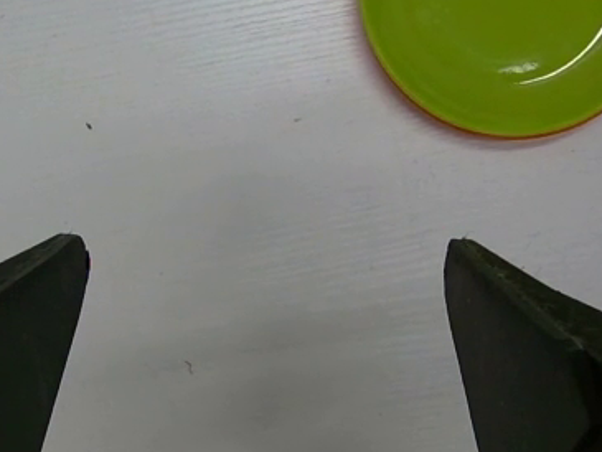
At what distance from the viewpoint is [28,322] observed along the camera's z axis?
12.0 cm

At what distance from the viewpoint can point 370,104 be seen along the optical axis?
13.01 inches

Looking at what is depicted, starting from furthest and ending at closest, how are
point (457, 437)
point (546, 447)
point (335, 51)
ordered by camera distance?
point (457, 437) > point (335, 51) > point (546, 447)

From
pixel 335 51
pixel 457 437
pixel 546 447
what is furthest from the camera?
pixel 457 437

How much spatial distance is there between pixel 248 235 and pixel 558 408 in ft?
0.857

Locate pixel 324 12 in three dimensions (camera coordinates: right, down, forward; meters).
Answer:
(0.012, -0.109, 0.325)

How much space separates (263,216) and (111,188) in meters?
0.082

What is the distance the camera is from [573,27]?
0.316 m

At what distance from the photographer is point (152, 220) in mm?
342

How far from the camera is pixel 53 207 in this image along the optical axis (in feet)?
1.125

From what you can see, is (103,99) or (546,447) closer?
(546,447)

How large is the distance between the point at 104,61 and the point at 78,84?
1.9 cm

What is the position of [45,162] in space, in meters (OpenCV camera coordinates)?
(-0.136, -0.034, 0.340)

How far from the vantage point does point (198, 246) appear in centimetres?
34.3

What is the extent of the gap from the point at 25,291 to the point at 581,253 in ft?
0.962

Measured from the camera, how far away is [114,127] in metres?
0.336

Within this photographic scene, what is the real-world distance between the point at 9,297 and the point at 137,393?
0.259 metres

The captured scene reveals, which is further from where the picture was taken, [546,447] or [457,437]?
[457,437]

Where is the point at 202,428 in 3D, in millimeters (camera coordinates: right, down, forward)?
(-54, 109, 357)

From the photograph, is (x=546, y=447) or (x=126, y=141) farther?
(x=126, y=141)

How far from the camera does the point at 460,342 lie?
139mm

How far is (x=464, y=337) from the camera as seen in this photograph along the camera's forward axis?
0.443ft

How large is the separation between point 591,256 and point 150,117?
239 mm
